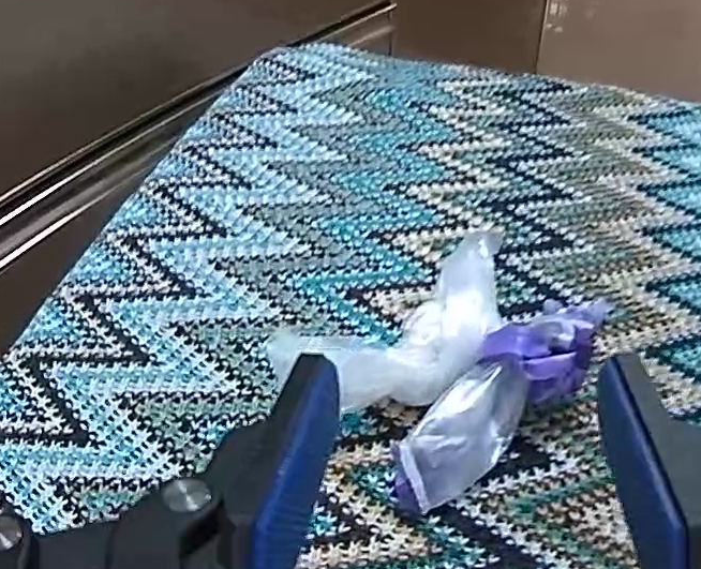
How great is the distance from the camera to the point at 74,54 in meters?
0.417

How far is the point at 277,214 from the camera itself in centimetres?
33.5

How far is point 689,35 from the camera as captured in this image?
1052mm

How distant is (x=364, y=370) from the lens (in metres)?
0.227

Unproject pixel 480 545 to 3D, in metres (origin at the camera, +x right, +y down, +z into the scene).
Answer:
(0.040, 0.088, 0.205)

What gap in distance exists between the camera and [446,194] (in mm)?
349

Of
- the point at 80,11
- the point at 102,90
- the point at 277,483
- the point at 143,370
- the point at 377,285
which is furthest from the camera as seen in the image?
the point at 102,90

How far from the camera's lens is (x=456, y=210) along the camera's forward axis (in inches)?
13.32

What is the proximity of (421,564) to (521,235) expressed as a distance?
0.181 metres

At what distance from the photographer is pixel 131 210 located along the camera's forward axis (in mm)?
337

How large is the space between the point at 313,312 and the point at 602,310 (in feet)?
0.424

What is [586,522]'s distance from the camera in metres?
0.207

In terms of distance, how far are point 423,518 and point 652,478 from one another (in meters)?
0.142

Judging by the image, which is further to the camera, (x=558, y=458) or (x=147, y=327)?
(x=147, y=327)

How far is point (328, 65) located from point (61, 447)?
1.040 feet

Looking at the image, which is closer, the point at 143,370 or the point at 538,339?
the point at 538,339

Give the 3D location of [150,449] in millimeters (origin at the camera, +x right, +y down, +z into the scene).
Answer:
(-75, 62, 233)

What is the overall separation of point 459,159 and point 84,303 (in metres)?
0.222

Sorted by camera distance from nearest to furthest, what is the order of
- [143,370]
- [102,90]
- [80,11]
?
[143,370] → [80,11] → [102,90]

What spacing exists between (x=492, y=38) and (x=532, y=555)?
3.245 feet

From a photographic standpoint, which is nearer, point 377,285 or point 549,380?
point 549,380

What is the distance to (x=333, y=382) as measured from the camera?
0.386 feet

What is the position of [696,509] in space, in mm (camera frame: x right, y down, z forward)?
(43, 31, 73)
